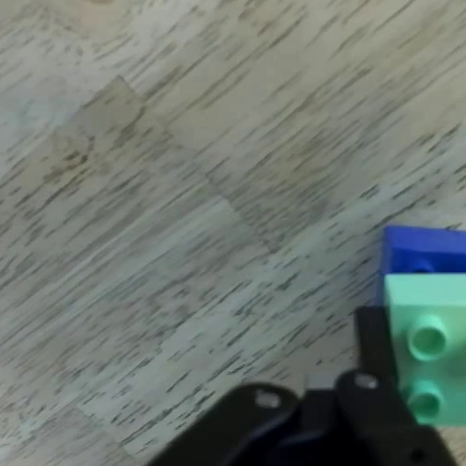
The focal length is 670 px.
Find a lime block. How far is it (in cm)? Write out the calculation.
Location: (461, 366)
Opposite edges: (459, 274), (459, 424)
Size in pixels = 424 - 274 = 150 px
Actual size ≈ 3.5 cm
Depth = focal length * actual size / size in pixels = 670 * 3.5 / 150 = 15.6 cm
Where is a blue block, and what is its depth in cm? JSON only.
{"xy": [442, 248], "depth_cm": 17.3}
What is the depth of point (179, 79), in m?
0.172
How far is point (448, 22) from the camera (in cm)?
16.9
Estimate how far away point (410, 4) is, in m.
0.167
